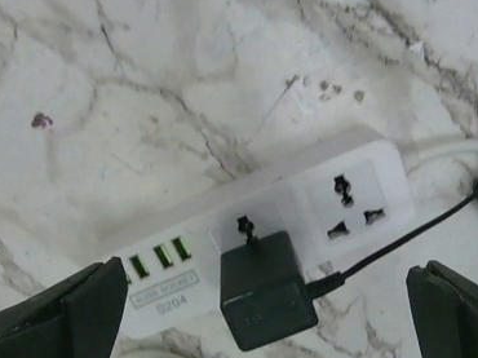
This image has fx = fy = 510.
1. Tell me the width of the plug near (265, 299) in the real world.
3.4 cm
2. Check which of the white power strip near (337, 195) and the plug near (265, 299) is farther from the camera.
the white power strip
